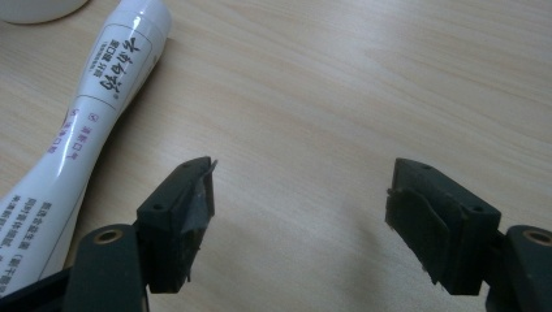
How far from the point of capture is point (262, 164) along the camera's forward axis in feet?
0.440

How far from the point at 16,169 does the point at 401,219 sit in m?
0.168

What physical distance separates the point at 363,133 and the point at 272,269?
0.078 m

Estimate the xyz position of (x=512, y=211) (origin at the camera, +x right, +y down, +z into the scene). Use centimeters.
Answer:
(10.3, 2.4, 12.3)

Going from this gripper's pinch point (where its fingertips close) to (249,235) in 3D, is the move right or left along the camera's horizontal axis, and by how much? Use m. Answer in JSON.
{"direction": "left", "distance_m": 0.020}

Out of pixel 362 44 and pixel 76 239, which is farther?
pixel 362 44

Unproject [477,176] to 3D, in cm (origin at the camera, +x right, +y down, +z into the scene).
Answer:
(9.4, 0.9, 13.0)

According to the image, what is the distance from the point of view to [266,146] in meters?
0.139

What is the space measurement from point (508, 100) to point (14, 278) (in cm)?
22.5

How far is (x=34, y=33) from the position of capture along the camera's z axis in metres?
0.177

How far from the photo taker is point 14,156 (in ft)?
0.449

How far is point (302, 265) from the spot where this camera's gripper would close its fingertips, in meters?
0.038

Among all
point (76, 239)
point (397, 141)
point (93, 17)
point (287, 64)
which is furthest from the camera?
point (93, 17)

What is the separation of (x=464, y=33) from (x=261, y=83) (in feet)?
0.434

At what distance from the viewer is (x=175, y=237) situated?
0.206 feet

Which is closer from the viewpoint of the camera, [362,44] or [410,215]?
[410,215]

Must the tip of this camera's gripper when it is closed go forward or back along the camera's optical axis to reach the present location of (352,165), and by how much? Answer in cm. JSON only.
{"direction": "forward", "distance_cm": 2.1}

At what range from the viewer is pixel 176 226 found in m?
0.062

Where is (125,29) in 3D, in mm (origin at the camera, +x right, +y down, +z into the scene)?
(-71, -60, 133)

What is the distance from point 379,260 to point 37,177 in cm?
13.0

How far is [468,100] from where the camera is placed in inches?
5.94

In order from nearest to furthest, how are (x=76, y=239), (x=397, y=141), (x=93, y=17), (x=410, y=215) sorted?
1. (x=410, y=215)
2. (x=76, y=239)
3. (x=397, y=141)
4. (x=93, y=17)

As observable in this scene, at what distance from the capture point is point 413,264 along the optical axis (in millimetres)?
113

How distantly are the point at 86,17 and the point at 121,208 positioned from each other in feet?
0.463

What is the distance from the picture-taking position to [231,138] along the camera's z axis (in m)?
0.141

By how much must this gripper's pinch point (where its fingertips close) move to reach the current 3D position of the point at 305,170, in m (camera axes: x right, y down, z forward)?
(0.005, 0.000, 0.020)
